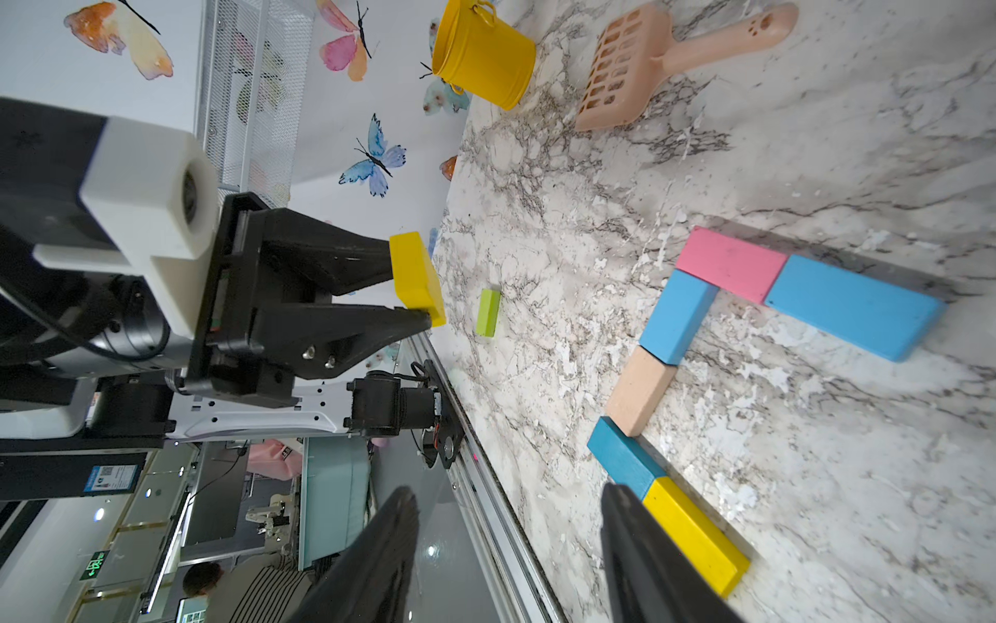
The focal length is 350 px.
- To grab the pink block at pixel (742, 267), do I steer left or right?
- right
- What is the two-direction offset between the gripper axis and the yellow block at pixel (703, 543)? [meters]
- 0.120 m to the right and 0.121 m down
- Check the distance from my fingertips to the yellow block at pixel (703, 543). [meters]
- 0.183 m
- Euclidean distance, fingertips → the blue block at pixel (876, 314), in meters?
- 0.188 m
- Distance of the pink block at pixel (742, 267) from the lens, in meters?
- 0.208 m
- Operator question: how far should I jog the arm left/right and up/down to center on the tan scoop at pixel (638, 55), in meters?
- 0.111 m to the right and 0.135 m up
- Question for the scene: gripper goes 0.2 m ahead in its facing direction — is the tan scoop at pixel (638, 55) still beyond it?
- yep
